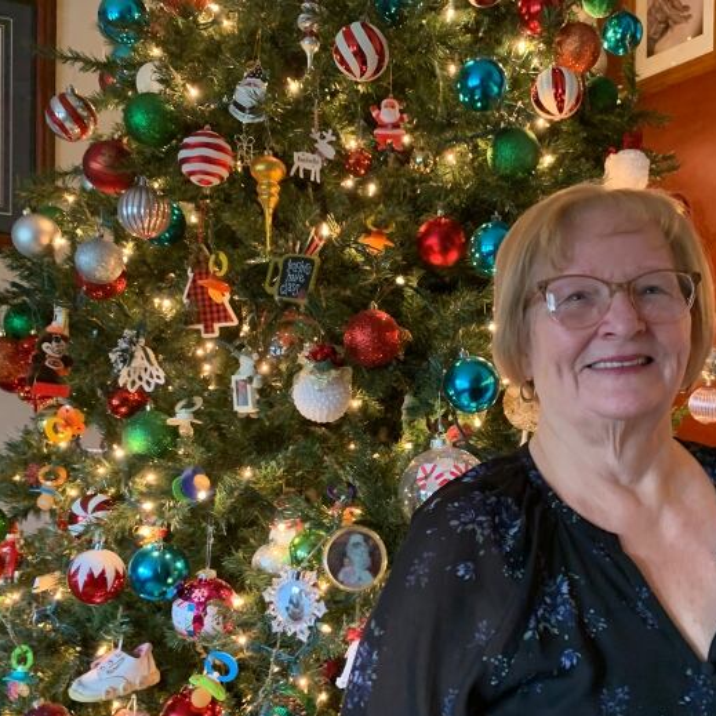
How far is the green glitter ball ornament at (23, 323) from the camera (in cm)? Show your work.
Endpoints: (1, 323), (41, 323)
True span ≈ 7.7 cm
Apparent span = 41 - 1 = 40 px
Focal length ≈ 790 px
Depth = focal length × true span / apparent span = 790 × 7.7 / 40 = 152.1 cm
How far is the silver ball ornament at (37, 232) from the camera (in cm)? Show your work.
Endpoints: (10, 232), (59, 232)
True span ≈ 9.0 cm
Apparent span = 59 - 10 = 49 px
Depth = focal length × true span / apparent span = 790 × 9.0 / 49 = 145.1 cm
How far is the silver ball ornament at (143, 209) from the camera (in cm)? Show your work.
Endpoints: (122, 193), (164, 232)
True span ≈ 9.7 cm
Apparent span = √((164 - 122)² + (232 - 193)²) = 57 px
Depth = focal length × true span / apparent span = 790 × 9.7 / 57 = 134.4 cm
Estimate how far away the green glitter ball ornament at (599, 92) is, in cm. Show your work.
Endpoints: (601, 75), (601, 112)
True span ≈ 7.4 cm
Apparent span = 112 - 75 = 37 px
Depth = focal length × true span / apparent span = 790 × 7.4 / 37 = 158.0 cm
